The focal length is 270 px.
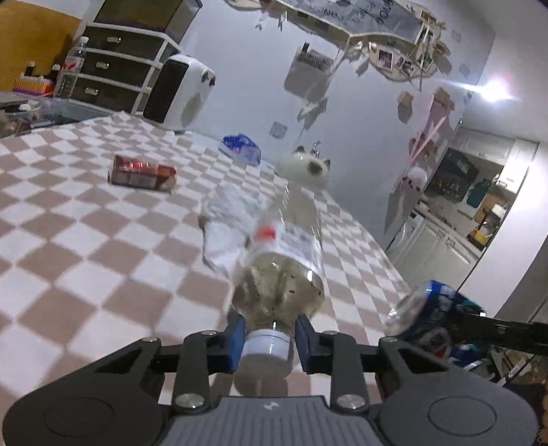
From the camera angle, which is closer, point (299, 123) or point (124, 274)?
point (124, 274)

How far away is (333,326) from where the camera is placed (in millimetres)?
247

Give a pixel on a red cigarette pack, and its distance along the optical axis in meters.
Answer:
[143, 172], 0.315 meters

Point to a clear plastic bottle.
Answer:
(281, 280)

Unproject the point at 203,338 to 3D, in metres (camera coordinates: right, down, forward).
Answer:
(-0.026, 0.042, 0.093)

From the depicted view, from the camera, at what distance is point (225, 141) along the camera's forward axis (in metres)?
0.801

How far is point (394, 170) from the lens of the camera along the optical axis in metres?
1.030

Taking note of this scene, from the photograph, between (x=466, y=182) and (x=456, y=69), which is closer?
(x=456, y=69)

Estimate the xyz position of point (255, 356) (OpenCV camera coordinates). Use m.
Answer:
(-0.008, 0.058, 0.109)

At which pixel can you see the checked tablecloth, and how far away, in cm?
(70, 247), 17.0 cm

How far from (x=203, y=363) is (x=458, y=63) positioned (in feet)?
4.493

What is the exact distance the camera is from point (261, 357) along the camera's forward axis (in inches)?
4.29

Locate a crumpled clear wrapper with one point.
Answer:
(227,225)

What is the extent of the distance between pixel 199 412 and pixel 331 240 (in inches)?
17.86

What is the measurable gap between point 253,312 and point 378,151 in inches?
40.31

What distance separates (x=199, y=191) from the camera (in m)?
0.407

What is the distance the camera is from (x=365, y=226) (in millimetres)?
1117

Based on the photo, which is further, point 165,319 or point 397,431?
point 165,319

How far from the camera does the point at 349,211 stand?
1.092 m

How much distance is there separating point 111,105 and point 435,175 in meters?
3.499

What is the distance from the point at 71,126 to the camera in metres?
0.392
